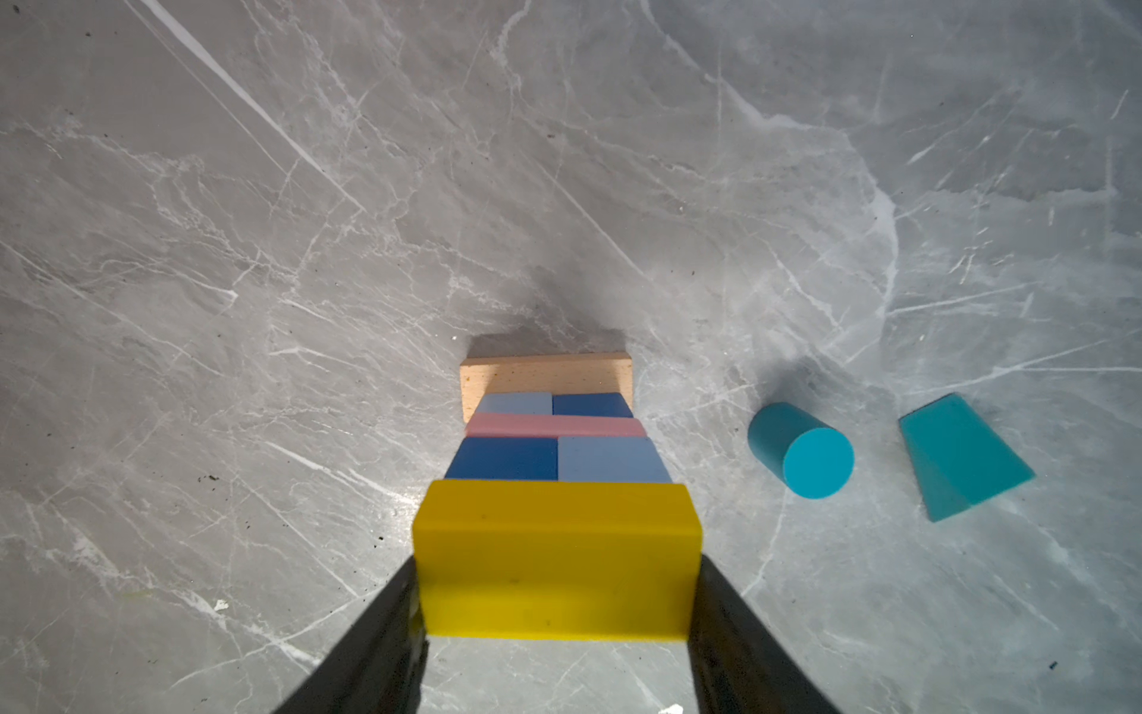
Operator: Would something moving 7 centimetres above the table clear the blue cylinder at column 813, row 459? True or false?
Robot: True.
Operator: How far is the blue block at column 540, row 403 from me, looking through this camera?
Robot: 16 centimetres.
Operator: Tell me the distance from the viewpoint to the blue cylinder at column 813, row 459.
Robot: 17 centimetres.
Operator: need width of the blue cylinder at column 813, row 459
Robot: 3 centimetres.
